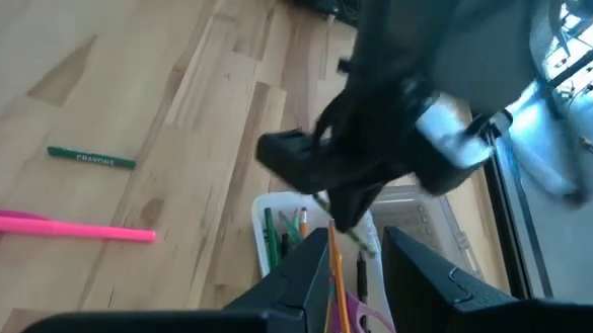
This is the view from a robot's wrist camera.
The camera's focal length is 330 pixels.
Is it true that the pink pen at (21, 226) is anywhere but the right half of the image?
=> yes
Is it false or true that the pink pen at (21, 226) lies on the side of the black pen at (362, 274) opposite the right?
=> true
